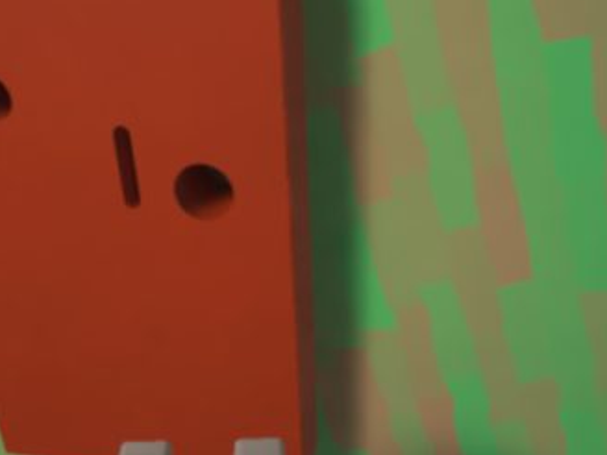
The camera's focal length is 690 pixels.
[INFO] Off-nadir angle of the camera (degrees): 29°
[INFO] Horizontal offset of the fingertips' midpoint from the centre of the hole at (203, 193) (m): 0.035 meters
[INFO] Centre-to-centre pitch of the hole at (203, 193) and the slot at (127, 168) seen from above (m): 0.018 meters
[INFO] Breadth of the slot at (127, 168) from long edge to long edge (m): 0.004 meters
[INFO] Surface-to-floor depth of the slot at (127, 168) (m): 0.007 meters
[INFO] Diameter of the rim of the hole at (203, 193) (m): 0.014 meters
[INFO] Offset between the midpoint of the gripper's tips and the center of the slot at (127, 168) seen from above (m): 0.048 meters
